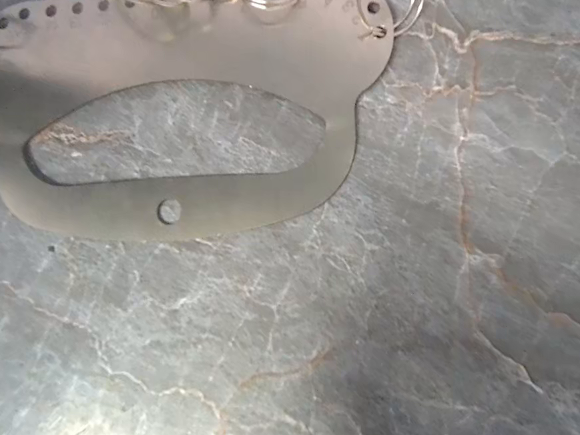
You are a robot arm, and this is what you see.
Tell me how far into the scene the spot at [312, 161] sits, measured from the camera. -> 14.7 centimetres
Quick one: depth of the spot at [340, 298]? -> 13.9 centimetres
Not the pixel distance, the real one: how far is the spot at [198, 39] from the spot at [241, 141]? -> 3.8 centimetres
